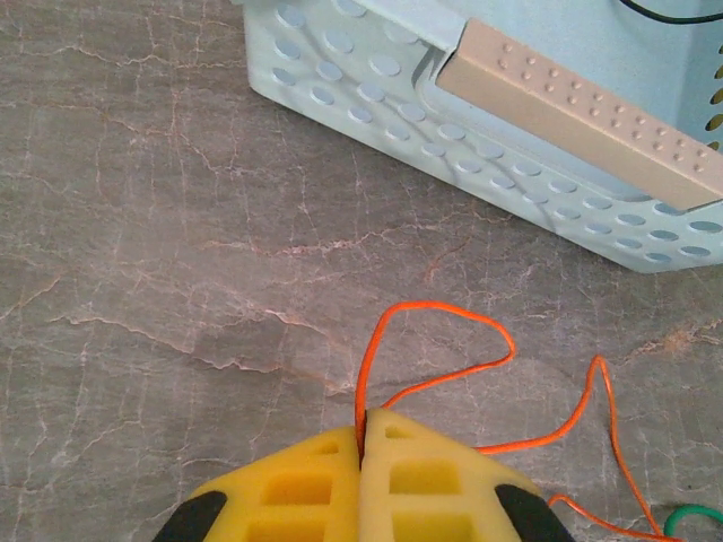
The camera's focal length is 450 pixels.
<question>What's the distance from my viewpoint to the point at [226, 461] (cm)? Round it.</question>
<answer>~15 cm</answer>
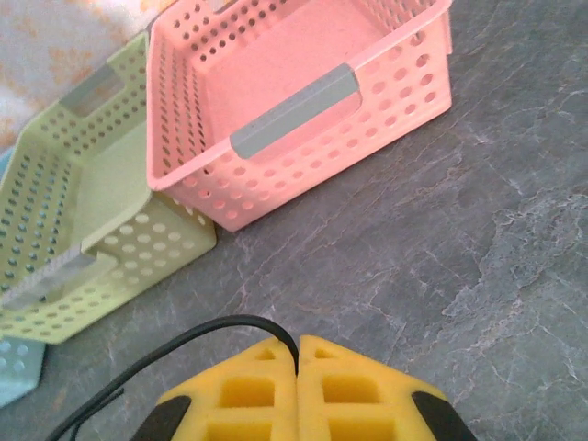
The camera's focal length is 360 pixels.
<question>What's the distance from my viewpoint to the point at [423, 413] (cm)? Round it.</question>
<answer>~6 cm</answer>
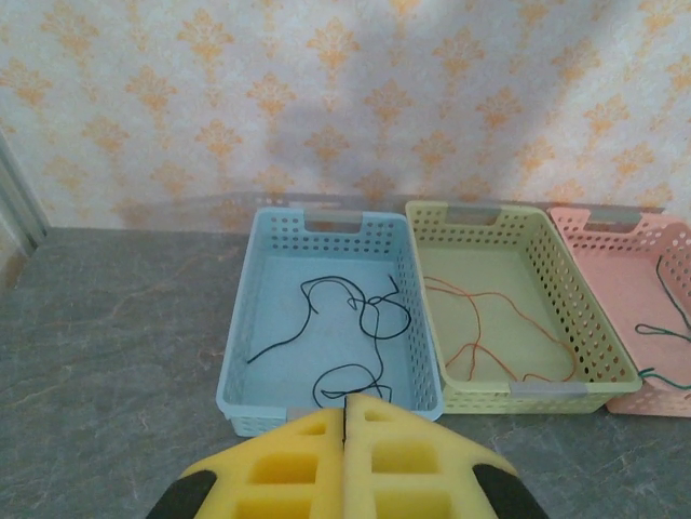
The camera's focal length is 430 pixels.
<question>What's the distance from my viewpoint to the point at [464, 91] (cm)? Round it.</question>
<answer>~51 cm</answer>
